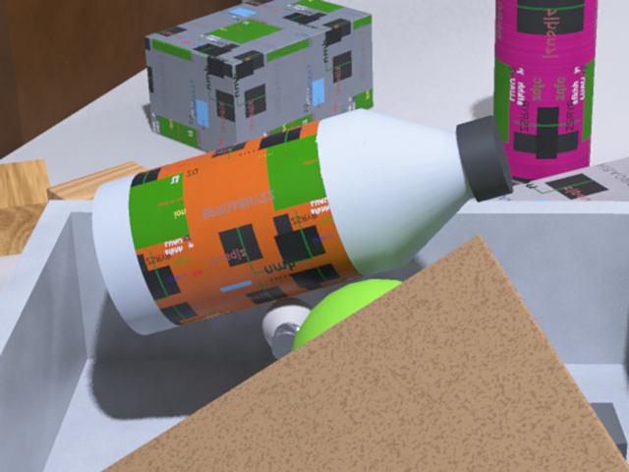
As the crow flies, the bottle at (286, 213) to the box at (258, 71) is thirty-two centimetres.
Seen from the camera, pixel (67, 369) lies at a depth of sixty-five centimetres.
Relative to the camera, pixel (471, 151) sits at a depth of fifty-six centimetres.
